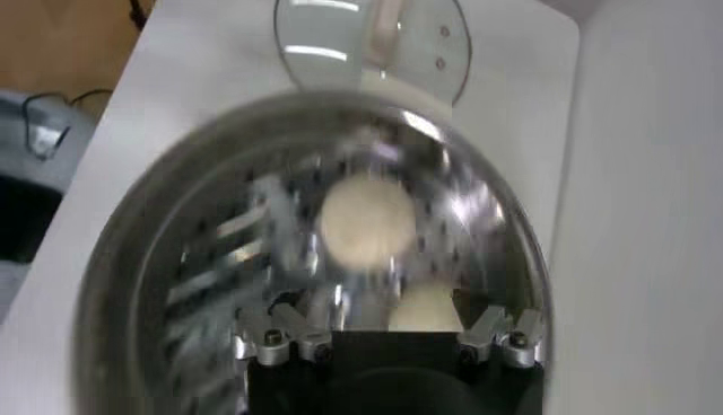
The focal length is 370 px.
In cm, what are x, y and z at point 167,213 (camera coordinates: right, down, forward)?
(-13.6, 0.3, 25.3)

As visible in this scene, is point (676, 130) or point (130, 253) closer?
point (130, 253)

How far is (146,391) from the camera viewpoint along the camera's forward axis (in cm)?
23.6

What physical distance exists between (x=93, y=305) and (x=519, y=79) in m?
0.576

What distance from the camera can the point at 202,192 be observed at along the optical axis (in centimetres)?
27.1

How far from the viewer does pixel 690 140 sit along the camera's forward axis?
0.383 metres

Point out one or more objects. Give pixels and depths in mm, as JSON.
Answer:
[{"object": "steamer", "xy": [147, 259], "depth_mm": 245}]

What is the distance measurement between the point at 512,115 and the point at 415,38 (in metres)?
0.179

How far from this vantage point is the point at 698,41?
0.405 metres

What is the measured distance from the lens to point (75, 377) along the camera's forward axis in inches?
7.38

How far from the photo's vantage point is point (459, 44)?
21.11 inches

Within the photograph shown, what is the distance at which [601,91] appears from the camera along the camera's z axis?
1.714 ft

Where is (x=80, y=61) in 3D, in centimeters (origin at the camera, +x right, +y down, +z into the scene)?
(-84.9, -44.1, 109.3)

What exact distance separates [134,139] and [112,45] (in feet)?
3.195

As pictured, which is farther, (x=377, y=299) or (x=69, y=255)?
(x=69, y=255)

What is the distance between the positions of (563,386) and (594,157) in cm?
30.2

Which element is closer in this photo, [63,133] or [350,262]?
[350,262]

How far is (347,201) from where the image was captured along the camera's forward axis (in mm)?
275
